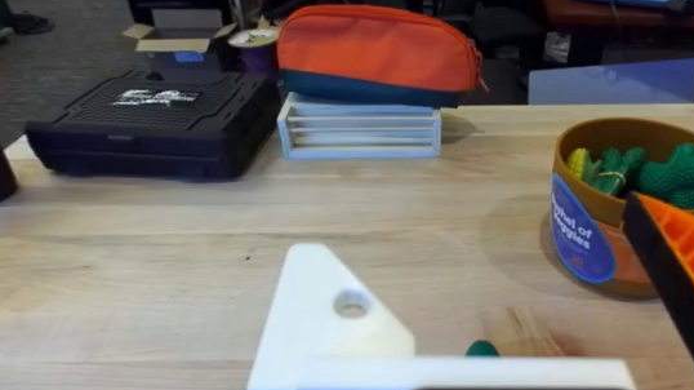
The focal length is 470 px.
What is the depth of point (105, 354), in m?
0.339
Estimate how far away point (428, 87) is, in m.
0.526
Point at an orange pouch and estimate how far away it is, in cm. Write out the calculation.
Location: (365, 53)
Edges: (277, 49), (479, 60)
Apparent size = sqrt((479 - 277)**2 + (60 - 49)**2) = 202 px
Physical size ~ 23.0 cm
Depth = focal length * physical size / apparent size = 470 * 23.0 / 202 = 53.5 cm
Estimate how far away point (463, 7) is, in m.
2.127
